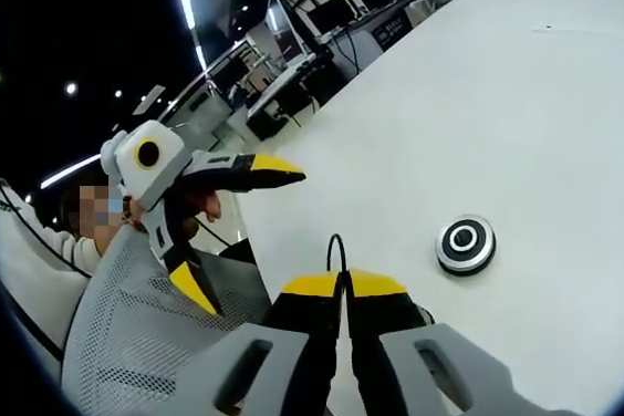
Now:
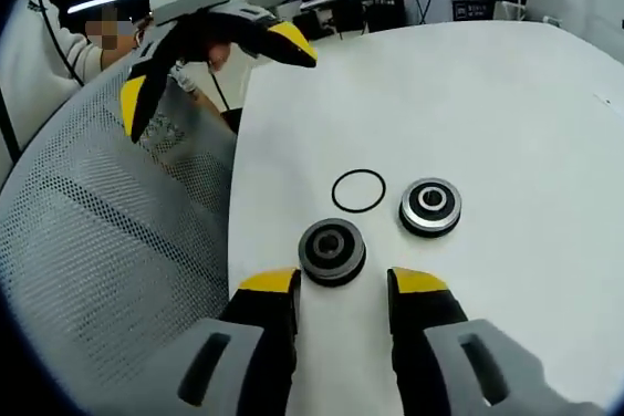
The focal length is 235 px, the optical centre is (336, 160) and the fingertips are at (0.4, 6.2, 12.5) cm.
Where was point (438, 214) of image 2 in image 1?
[474, 249]
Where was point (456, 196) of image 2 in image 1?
[483, 222]
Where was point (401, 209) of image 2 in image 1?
[439, 261]
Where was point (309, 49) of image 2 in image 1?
[294, 167]
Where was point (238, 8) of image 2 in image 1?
[205, 161]
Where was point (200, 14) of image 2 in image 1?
[178, 181]
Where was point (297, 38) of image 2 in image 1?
[279, 163]
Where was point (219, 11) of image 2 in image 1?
[192, 171]
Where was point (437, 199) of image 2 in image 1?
[468, 237]
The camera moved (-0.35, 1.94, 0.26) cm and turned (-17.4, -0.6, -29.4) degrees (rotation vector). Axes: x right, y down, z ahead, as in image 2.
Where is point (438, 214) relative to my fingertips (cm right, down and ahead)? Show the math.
In image 1: (474, 249)
Lens distortion: too large to triangulate
Estimated depth: about 13.8 cm
Right of the camera: about 6.5 cm
Down from the camera: about 3.4 cm
Offset = (right, down, depth) - fingertips = (6.5, 3.4, 13.8) - (0.4, 6.2, 12.5) = (6.1, -2.8, 1.3) cm
Between the fingers? no
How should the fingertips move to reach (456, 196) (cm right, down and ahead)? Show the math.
In image 1: (483, 222)
Lens distortion: too large to triangulate
Estimated depth: about 14.2 cm
Right of the camera: about 8.0 cm
Down from the camera: about 2.4 cm
Offset = (right, down, depth) - fingertips = (8.0, 2.4, 14.2) - (0.4, 6.2, 12.5) = (7.6, -3.8, 1.7) cm
Between the fingers? no
